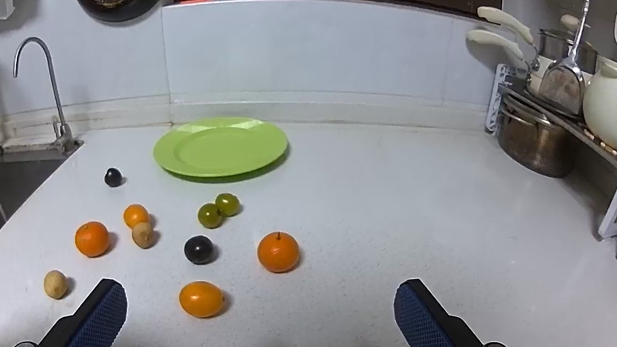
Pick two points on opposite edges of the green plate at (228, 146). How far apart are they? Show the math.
Physical size ≈ 21.9 cm
Edges: (153, 151), (287, 143)
Size in pixels = sqrt((287 - 153)^2 + (151 - 143)^2) = 134 px
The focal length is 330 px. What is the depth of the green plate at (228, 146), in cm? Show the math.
Depth = focal length * physical size / size in pixels = 330 * 21.9 / 134 = 53.9 cm
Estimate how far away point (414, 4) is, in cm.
57.1
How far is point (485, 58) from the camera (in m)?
0.55
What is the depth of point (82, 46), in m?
0.58
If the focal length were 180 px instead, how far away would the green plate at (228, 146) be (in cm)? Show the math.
Depth = focal length * physical size / size in pixels = 180 * 21.9 / 134 = 29.4 cm
